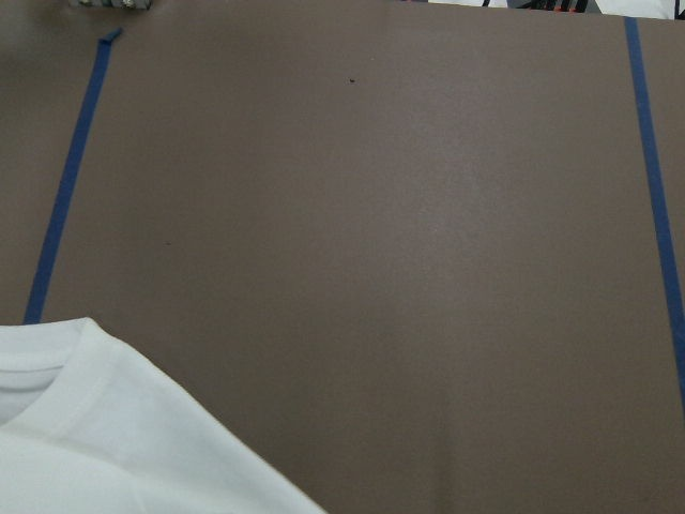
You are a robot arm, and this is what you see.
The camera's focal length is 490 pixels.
Give me the range from the camera to the spot at (374, 297). (in millimetres)
The depth of the spot at (374, 297) is 308 mm.
Quick one: depth of the spot at (501, 45), in millimetres?
Seen from the camera, the spot at (501, 45) lies at a depth of 379 mm.
Check the photo: how much farther is the spot at (503, 107) than the spot at (146, 278), in millimetres?
Relative to the spot at (146, 278), the spot at (503, 107) is further back by 51 mm.
Between the spot at (231, 258) and the spot at (571, 86), which is nearer the lens?
Of the spot at (571, 86) and the spot at (231, 258), nearest the camera position is the spot at (231, 258).
What's the camera's distance to the spot at (73, 380), in millimetres?
Measured from the camera, the spot at (73, 380) is 285 mm away.
